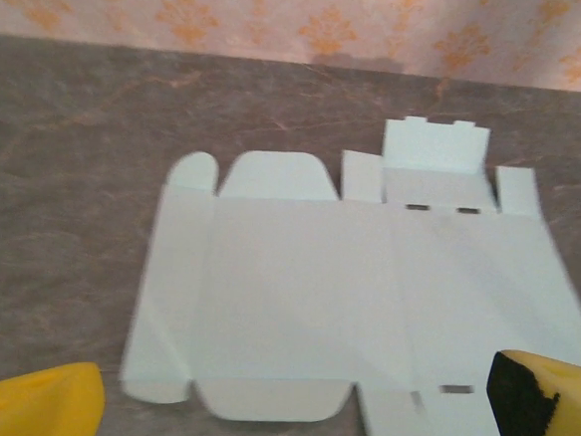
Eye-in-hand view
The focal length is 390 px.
<question>What distance separates the spot at <119, 321> from the camera? Tell me briefly.</question>
<answer>Looks like 25.2cm.</answer>
<question>i need the depth for the spot at <531, 105>
Tell me briefly.</question>
<answer>Maybe 43.2cm.</answer>
<question>the spot at <234, 304> or the spot at <573, 196> nearer to camera
Tell me briefly.</question>
<answer>The spot at <234, 304> is nearer the lens.</answer>
<question>Let me know the depth of the spot at <139, 193>. Tell me briefly.</question>
<answer>Around 31.0cm.</answer>
<question>What's the range from the camera to the spot at <565, 281>? Tell me briefly.</question>
<answer>30.5cm or so.</answer>
<question>Looking at this photo, what's the depth of the spot at <114, 162>? Tell me briefly.</question>
<answer>It's 32.5cm away.</answer>
